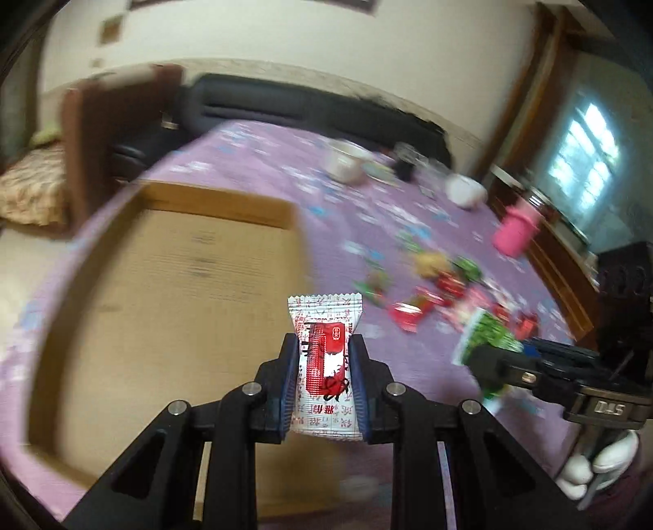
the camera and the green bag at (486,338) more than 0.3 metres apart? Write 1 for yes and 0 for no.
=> 0
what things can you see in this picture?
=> there's a red and white packet, an open cardboard box, a pink bottle, some colorful wrapped packets, white cups, a purple patterned tablecloth, a dark sofa and a second gripper.
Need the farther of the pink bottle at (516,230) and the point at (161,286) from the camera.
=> the pink bottle at (516,230)
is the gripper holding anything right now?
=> yes, it has a small red and white wrapped packet between its jaws.
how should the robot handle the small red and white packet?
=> grip it gently by its sides so the wrapper doesn't tear and whatever's inside isn't crushed.
